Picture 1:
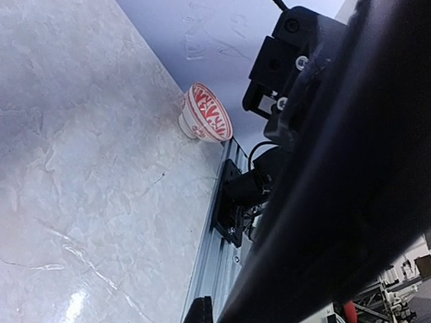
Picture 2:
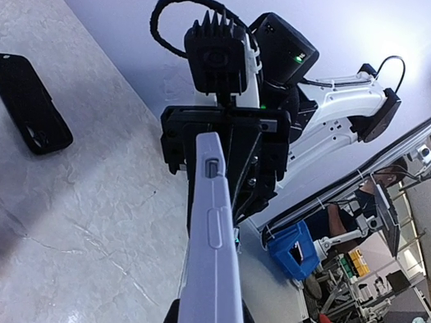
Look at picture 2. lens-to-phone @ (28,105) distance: 29.4 centimeters
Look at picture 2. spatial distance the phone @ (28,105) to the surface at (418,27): 91.7 centimeters
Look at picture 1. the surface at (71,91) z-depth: 31.9 centimeters
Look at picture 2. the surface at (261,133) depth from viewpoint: 20.5 centimeters
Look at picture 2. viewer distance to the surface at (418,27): 61.9 centimeters
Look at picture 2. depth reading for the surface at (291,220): 84.3 centimeters
